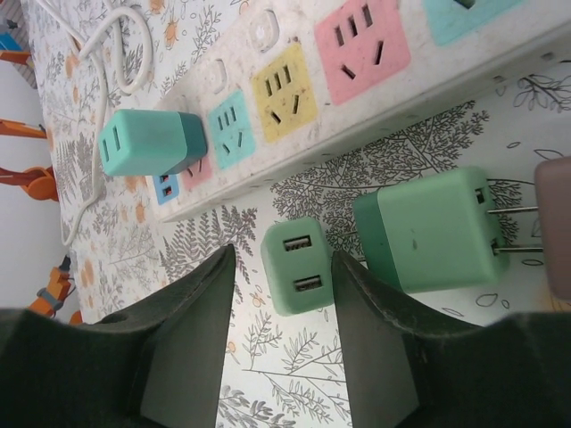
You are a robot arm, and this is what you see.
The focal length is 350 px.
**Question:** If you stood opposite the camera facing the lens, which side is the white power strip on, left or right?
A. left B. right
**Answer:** A.

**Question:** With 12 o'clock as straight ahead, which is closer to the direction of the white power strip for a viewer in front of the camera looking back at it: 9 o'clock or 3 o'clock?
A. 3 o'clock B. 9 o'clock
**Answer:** B.

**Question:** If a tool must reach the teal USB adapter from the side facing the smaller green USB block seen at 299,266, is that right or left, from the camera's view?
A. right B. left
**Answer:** A.

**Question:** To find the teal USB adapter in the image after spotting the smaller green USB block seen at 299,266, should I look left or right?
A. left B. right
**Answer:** A.

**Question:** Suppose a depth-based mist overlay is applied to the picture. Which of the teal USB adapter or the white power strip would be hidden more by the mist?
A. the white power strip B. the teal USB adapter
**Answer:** B.

